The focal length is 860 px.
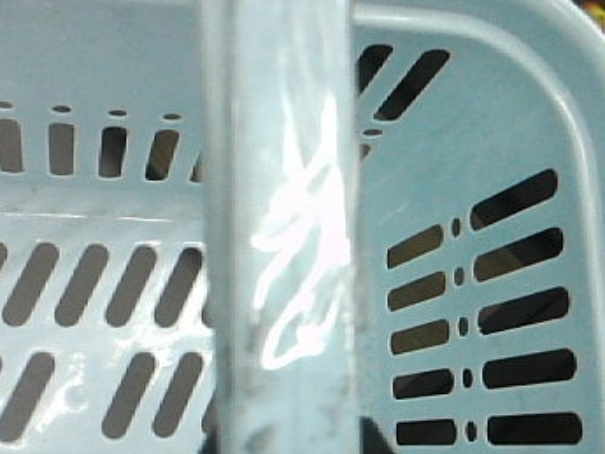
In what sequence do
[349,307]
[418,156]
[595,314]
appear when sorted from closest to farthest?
[349,307] → [595,314] → [418,156]

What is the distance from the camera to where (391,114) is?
28.9 cm

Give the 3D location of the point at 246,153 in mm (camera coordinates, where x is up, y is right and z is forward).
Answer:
(7, -6, 86)

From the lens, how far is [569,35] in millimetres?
218

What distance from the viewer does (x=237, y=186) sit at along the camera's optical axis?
86mm

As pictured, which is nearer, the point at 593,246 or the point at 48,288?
the point at 593,246

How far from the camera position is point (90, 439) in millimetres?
303

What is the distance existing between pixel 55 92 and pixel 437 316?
14.1 centimetres

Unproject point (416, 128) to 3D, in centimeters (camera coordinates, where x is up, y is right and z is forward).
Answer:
(3.0, 3.5, 26.9)

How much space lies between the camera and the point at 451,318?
284 millimetres

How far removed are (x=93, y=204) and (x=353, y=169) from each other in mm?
244

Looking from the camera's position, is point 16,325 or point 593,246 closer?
point 593,246

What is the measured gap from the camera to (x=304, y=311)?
0.277ft

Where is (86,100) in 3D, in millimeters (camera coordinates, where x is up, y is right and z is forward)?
(36, -61, 248)

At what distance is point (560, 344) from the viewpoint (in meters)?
0.234

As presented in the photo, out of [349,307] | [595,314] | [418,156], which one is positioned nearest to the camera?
[349,307]

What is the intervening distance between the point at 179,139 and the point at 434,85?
0.097m

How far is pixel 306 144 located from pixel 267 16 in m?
0.013

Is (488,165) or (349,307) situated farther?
(488,165)

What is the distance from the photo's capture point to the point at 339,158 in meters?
0.087

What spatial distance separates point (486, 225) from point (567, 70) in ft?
0.247

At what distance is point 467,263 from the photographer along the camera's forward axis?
0.931 ft

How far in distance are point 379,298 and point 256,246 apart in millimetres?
254
